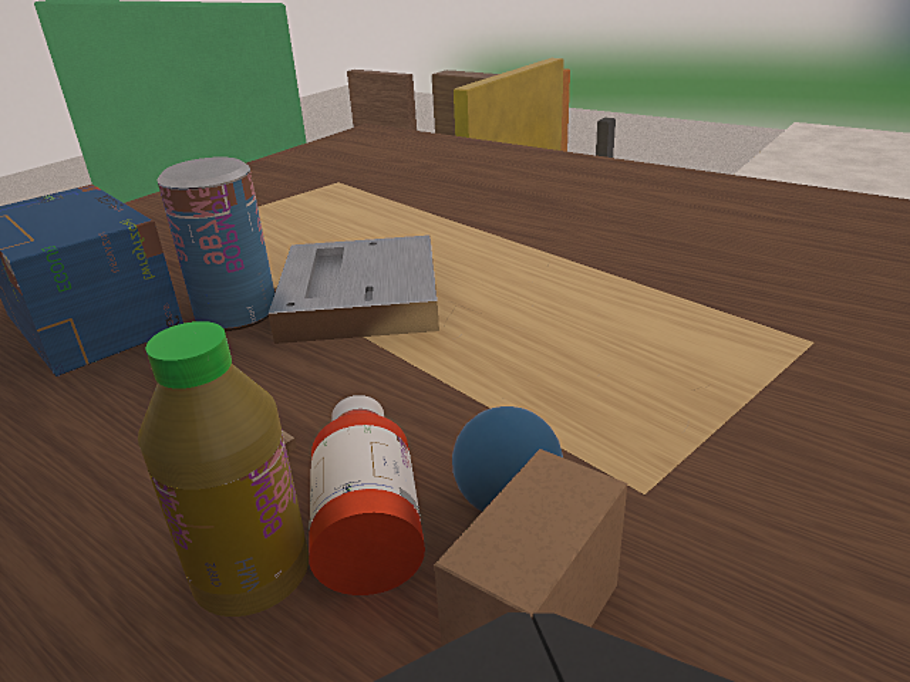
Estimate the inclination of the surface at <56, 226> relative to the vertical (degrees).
around 90 deg
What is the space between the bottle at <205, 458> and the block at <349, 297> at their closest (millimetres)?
around 190 millimetres
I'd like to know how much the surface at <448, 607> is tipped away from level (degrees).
around 90 deg
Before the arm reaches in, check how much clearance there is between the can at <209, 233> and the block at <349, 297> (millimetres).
around 6 millimetres
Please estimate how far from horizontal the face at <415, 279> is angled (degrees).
around 0 deg
